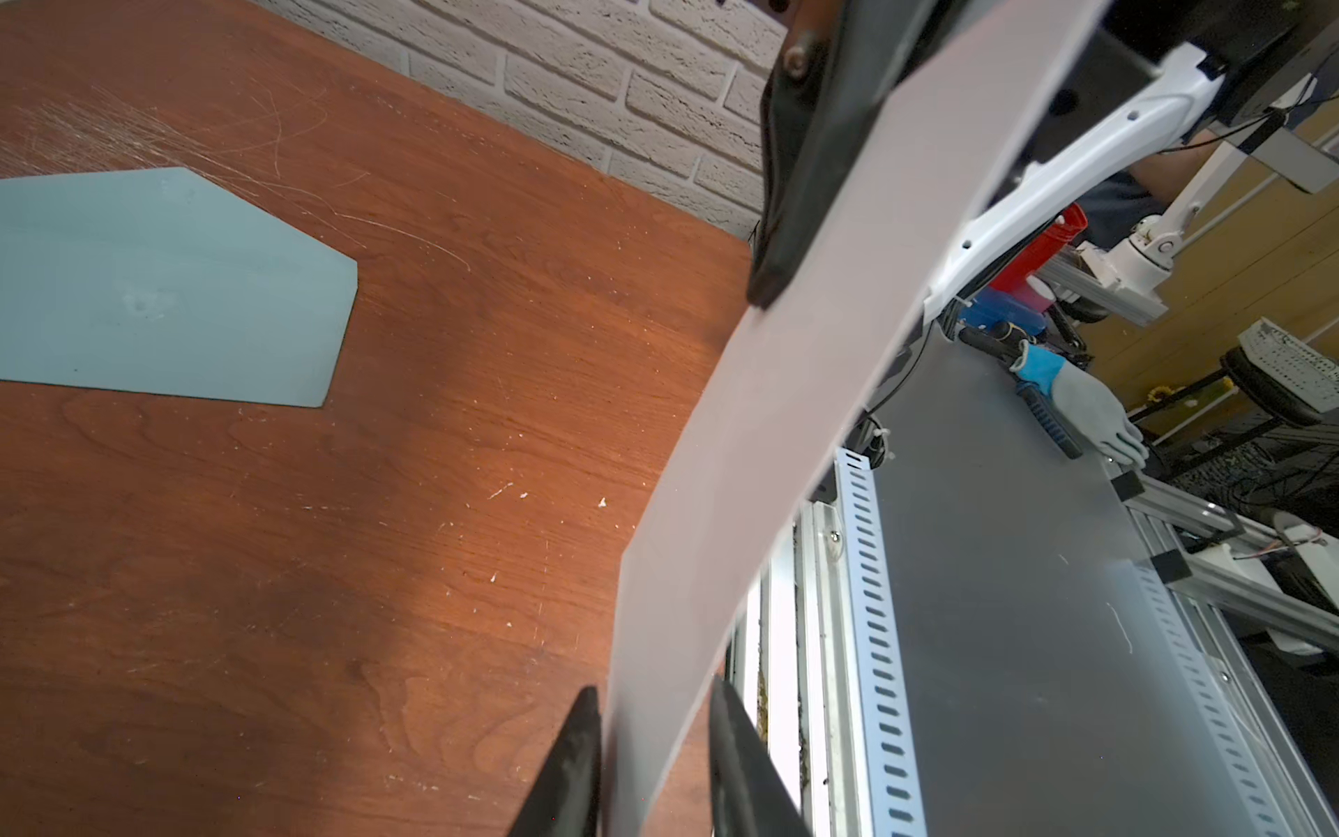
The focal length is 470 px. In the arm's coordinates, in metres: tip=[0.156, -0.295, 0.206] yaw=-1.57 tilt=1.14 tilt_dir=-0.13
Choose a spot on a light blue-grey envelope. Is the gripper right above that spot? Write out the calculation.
Light blue-grey envelope: pixel (164, 291)
Spot straight below the gripper: (653, 709)
Error right in the image ≈ -0.283 m
Error up in the image ≈ 0.245 m
Image right, in the arm's axes = (cos(yaw), sin(yaw)) = (cos(-1.57), sin(-1.57)) = (0.001, -1.000)
Image up, in the arm's axes = (-sin(yaw), cos(yaw)) = (1.000, 0.001)
Move = error right × image right + error up × image up = -0.283 × (0.001, -1.000) + 0.245 × (1.000, 0.001) = (0.245, 0.283) m
Goal = tip + move = (0.156, -0.295) + (0.245, 0.283) = (0.401, -0.012) m
Length of the move = √(0.245² + 0.283²) = 0.374 m
Lined up (within 0.02 m)? 0.374 ≥ 0.02, so no
